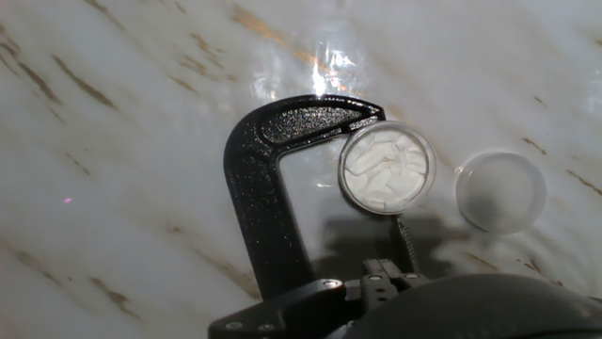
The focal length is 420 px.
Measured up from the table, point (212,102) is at 0 millimeters.
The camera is 358 millimeters above the table.
